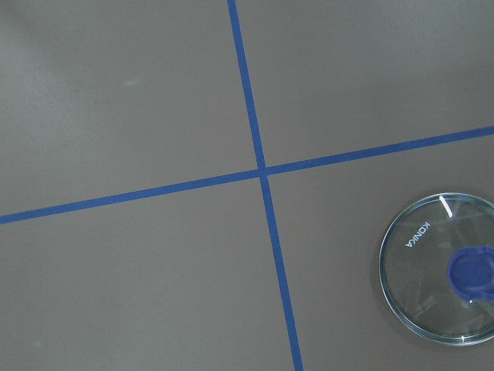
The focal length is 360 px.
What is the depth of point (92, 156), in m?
0.458
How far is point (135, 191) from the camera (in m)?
0.452
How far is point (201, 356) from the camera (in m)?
0.432
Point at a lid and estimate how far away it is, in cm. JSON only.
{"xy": [436, 258], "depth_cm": 42.4}
